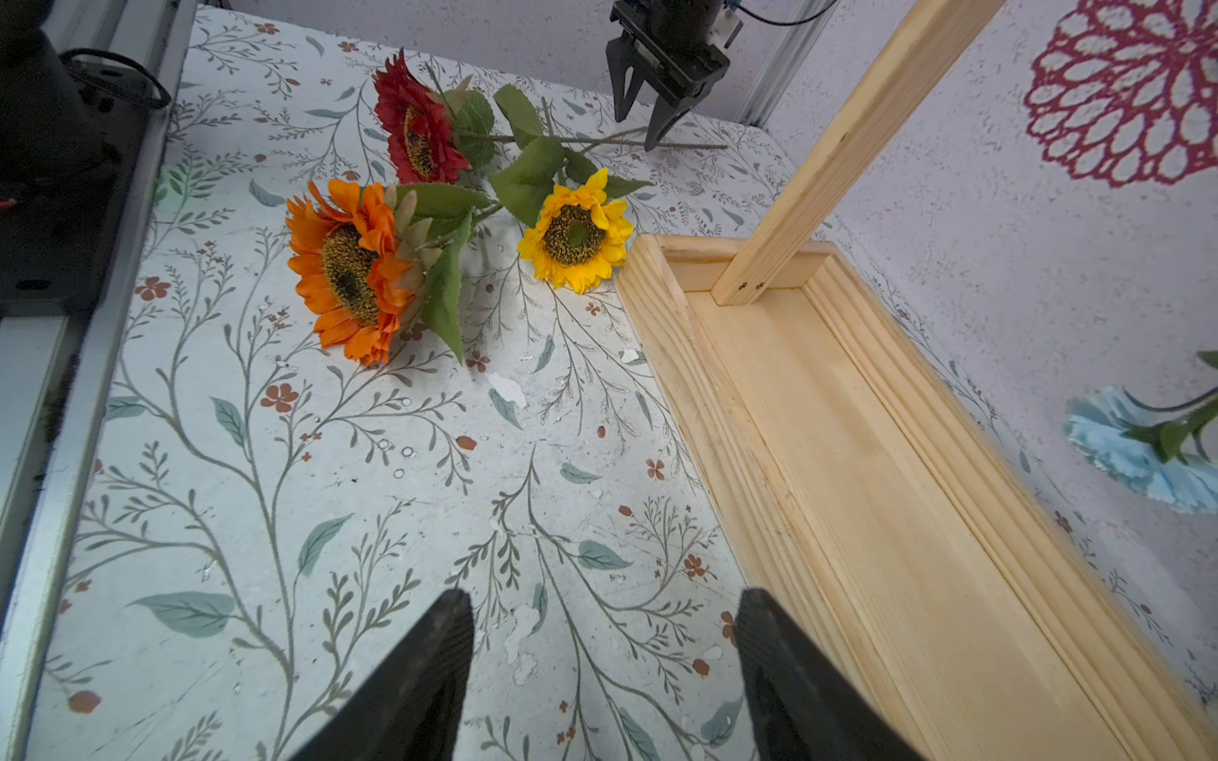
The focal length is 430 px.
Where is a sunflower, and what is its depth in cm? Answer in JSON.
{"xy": [573, 247], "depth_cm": 33.3}
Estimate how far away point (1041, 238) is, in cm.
46.2
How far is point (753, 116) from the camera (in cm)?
74.5
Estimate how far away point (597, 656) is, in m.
0.211
